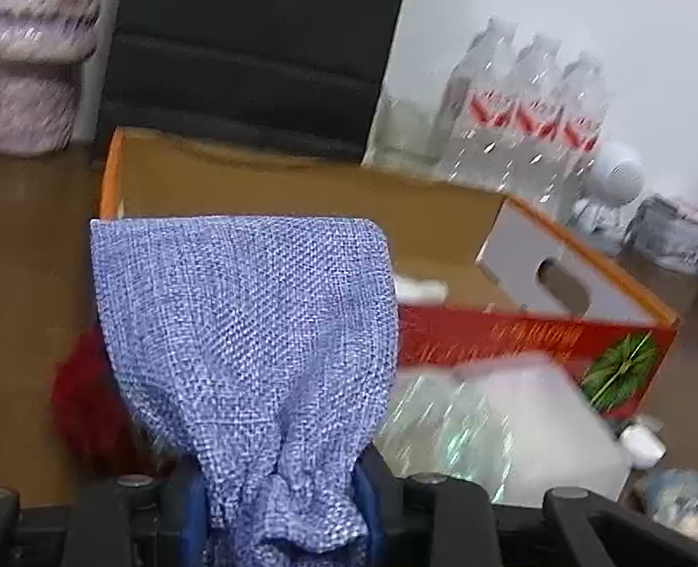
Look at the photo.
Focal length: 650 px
I wonder if the spot at pixel (136, 511) is further away from the camera than the spot at pixel (259, 349). True or false?
Answer:
false
How far does the spot at pixel (212, 179) lie from the point of view of this shot? Roughly is fine.
Answer:
46 centimeters
Roughly how far is the spot at pixel (586, 525) from the spot at pixel (86, 15) in the actual scene? Roughly is fine.
Answer:
59 centimeters
Where along the depth axis is the spot at pixel (86, 15), counting from the camera? Roughly is fine.
Answer:
53 centimeters
Which of these two is further from the camera: the spot at pixel (575, 324), the spot at pixel (510, 167)?
Answer:
the spot at pixel (510, 167)
Check whether the distance from the camera to the spot at pixel (586, 525) is below 19 centimeters. True or false?
Answer:
true
